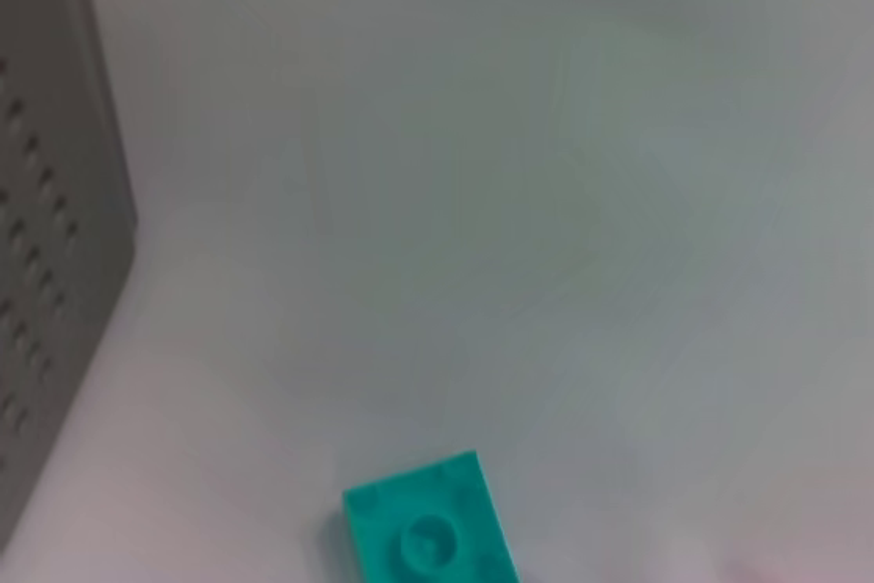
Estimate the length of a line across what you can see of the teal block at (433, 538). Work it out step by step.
Actual size ≈ 3.2 cm
Endpoints: (357, 563), (498, 518)
Apparent size = sqrt((498 - 357)^2 + (563 - 518)^2) = 148 px
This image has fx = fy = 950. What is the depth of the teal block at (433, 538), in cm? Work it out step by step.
Depth = focal length * actual size / apparent size = 950 * 3.2 / 148 = 20.5 cm
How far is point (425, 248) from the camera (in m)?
0.253
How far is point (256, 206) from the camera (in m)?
0.249
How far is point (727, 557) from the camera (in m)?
0.232
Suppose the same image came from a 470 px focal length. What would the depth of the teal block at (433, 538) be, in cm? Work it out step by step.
Depth = focal length * actual size / apparent size = 470 * 3.2 / 148 = 10.2 cm
